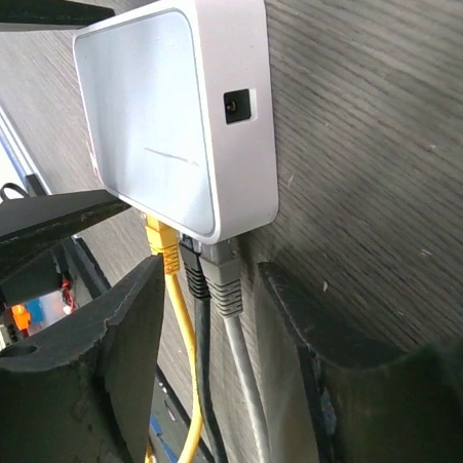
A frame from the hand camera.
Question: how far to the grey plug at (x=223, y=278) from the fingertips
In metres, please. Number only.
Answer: 0.008

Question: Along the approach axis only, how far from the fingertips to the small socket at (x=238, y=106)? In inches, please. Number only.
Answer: 0.7

